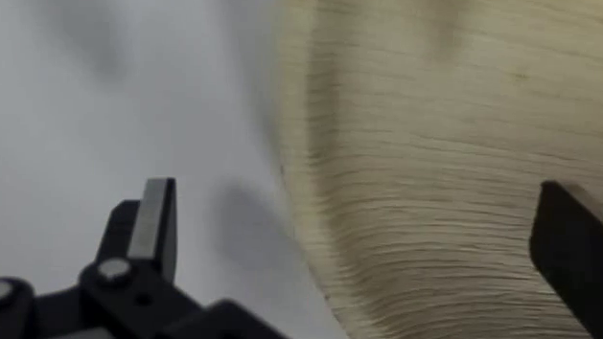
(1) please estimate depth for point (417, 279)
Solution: 20.9 cm
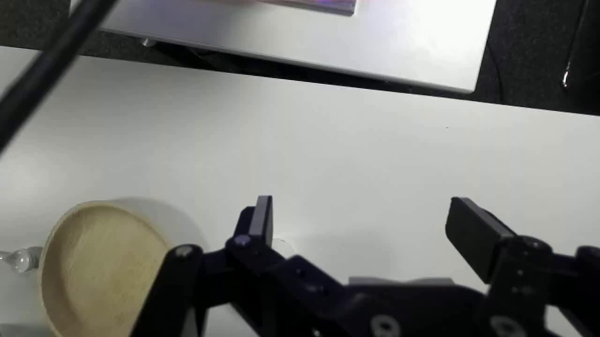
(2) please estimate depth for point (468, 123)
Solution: 43.6 cm
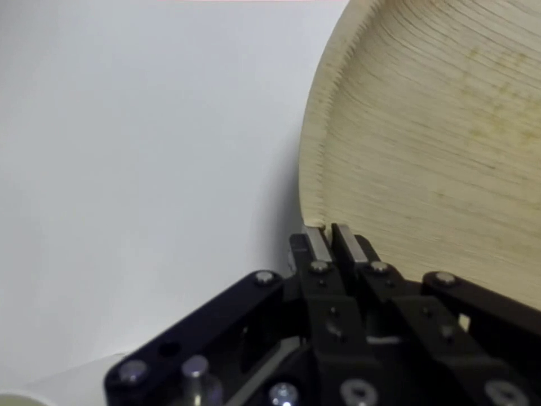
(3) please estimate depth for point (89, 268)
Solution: 22.6 cm
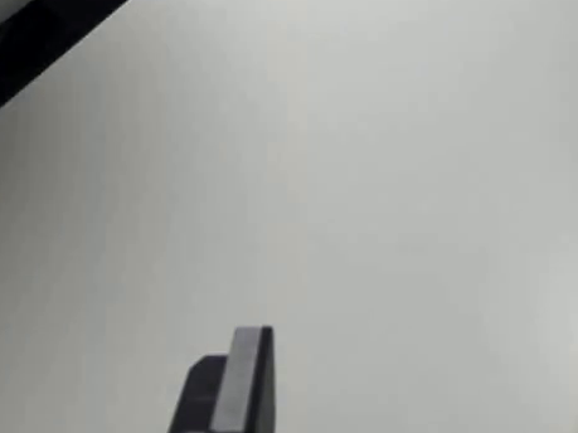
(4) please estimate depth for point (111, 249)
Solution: 37.4 cm
